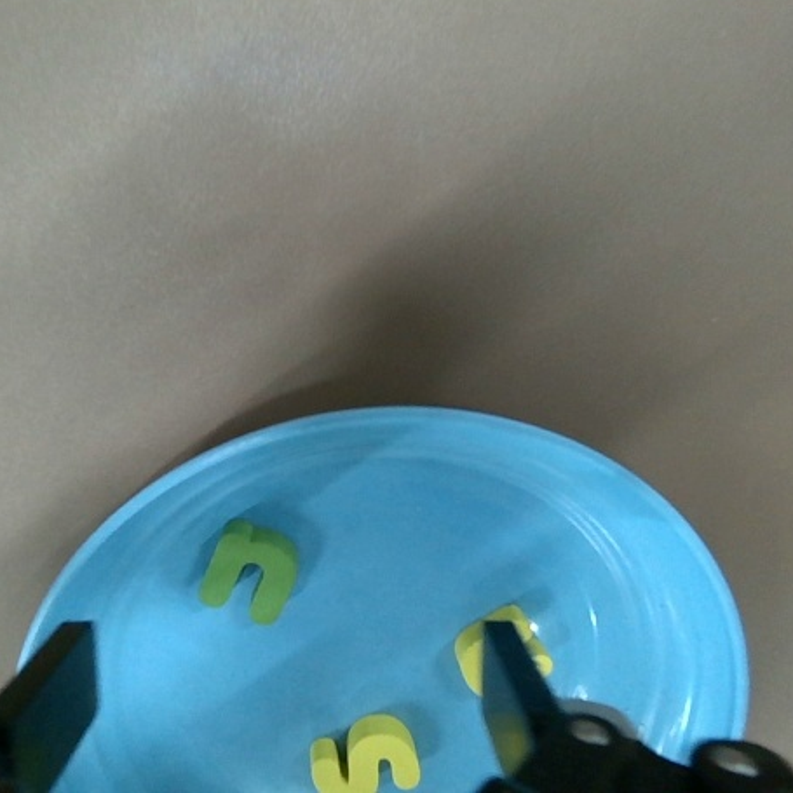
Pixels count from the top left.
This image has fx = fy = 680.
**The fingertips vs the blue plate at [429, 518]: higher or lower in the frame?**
lower

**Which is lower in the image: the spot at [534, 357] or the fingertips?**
the fingertips

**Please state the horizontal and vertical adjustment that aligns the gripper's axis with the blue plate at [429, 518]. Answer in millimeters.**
36mm to the right and 25mm up

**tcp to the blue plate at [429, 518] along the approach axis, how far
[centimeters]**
approx. 1.8cm

